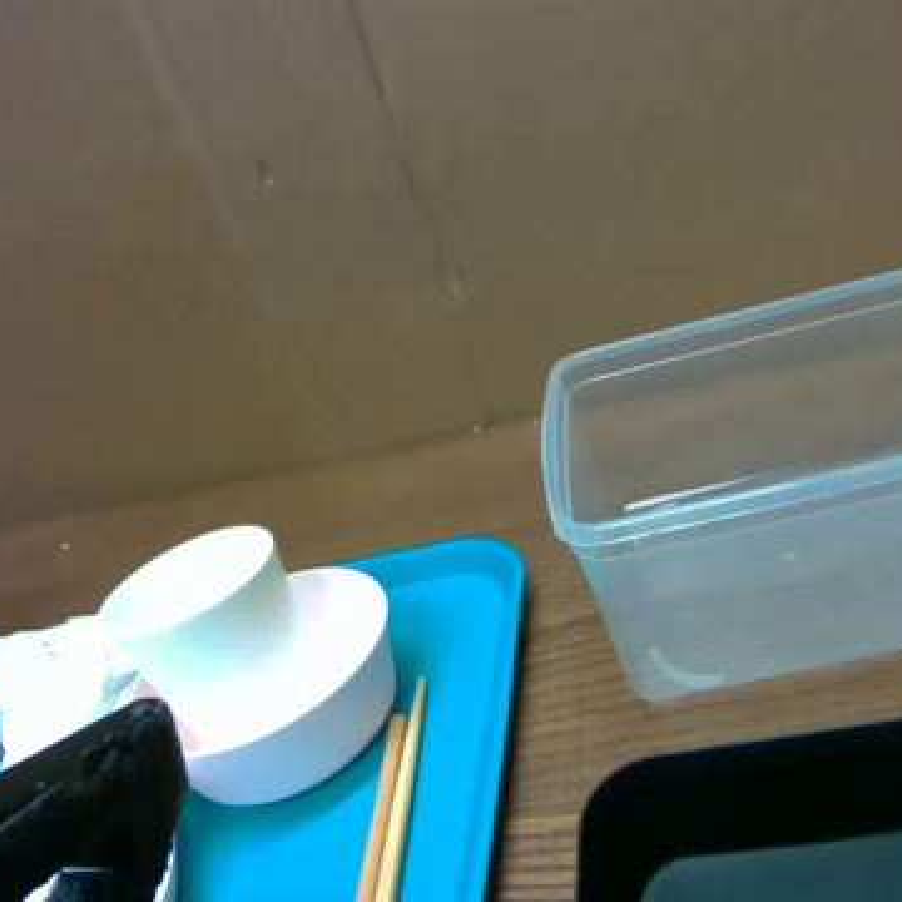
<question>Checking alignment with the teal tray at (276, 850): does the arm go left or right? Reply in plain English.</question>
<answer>To grasp the teal tray at (276, 850), the jaws have to slide left.</answer>
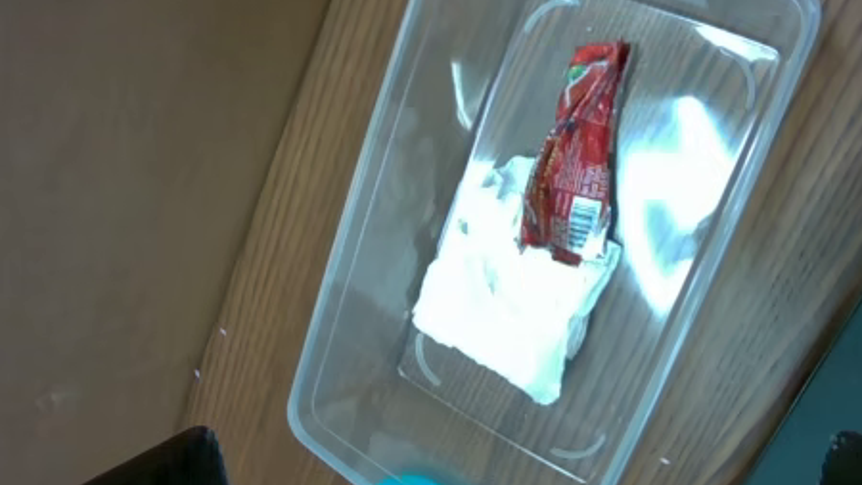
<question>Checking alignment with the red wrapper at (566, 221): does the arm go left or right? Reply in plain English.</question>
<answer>To grasp the red wrapper at (566, 221), the jaws have to slide right.</answer>
